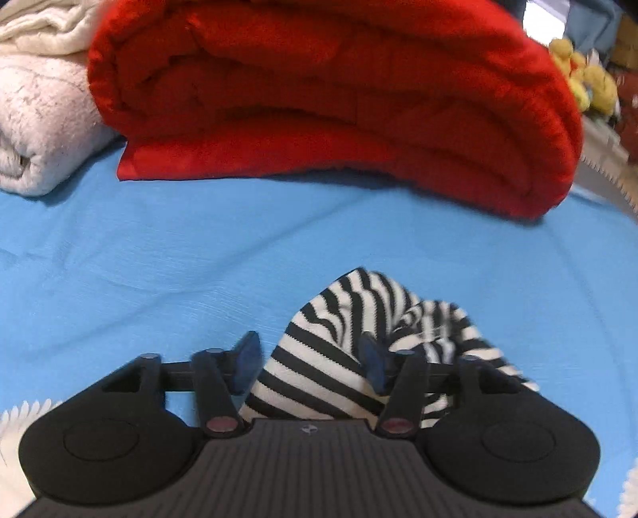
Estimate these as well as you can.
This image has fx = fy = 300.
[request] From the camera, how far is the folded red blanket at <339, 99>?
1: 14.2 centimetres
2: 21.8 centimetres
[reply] 2
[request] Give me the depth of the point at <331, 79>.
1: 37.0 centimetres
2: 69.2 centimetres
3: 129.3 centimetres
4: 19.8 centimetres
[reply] 4
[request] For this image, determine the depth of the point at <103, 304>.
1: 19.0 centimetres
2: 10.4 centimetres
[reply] 1
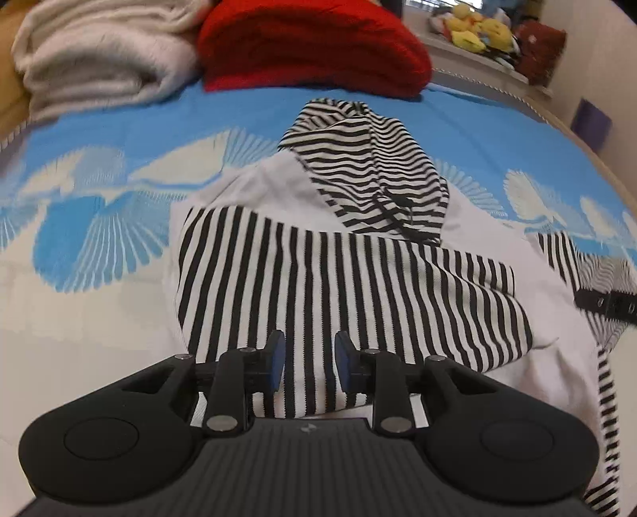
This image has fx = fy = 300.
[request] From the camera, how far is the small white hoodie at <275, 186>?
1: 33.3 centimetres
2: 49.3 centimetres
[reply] 1
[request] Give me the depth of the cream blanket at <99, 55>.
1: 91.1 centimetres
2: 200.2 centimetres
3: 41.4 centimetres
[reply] 3
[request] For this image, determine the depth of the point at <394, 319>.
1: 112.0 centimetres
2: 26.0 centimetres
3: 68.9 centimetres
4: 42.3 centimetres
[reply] 2
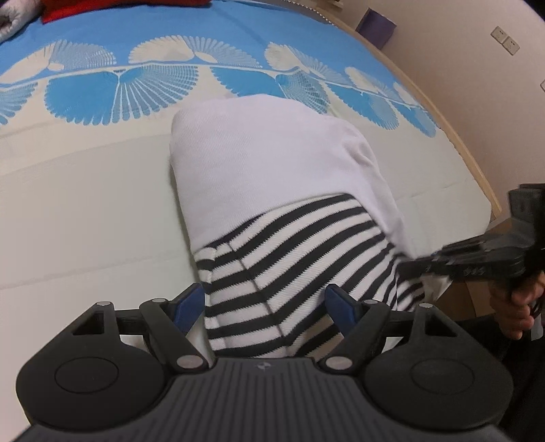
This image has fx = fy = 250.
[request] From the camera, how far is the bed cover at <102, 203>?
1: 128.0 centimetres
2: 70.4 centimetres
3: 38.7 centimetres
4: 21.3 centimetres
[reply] 4
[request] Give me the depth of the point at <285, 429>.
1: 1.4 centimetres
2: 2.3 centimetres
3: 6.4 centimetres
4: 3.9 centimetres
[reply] 4
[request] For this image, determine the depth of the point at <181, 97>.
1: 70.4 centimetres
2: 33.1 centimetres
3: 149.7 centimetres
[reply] 2
